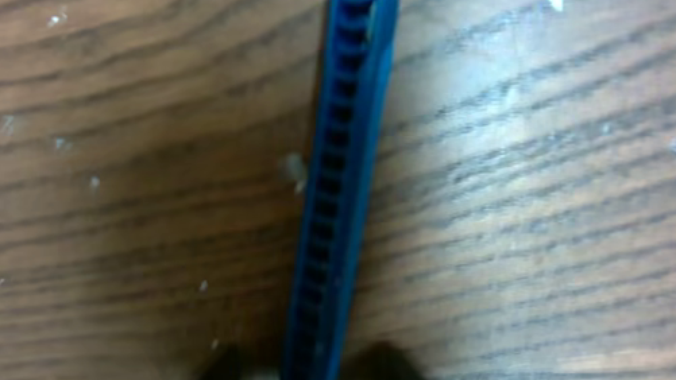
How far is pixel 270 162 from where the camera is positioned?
9.2 cm

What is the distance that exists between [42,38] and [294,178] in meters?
0.062

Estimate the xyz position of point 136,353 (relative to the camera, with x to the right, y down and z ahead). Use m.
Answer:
(-0.047, 0.039, 0.099)

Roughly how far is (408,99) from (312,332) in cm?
5.1

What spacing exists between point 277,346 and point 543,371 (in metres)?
0.058

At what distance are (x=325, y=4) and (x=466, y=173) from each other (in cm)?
4.4

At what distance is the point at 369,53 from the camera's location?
0.260 ft

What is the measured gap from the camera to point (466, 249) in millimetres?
92

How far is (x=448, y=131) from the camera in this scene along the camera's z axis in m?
0.089

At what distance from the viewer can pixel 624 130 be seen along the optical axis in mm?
87

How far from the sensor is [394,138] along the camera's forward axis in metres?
0.090

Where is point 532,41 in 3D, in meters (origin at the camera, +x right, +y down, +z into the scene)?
(0.037, -0.028, 0.086)

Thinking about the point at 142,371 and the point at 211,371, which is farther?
the point at 142,371

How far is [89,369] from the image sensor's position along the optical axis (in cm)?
10.1

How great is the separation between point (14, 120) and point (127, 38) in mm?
33

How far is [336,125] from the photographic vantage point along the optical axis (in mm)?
83

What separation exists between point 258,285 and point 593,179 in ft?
0.237

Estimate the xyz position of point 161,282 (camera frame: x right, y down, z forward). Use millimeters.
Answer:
(-40, 21, 97)

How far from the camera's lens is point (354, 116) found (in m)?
0.083
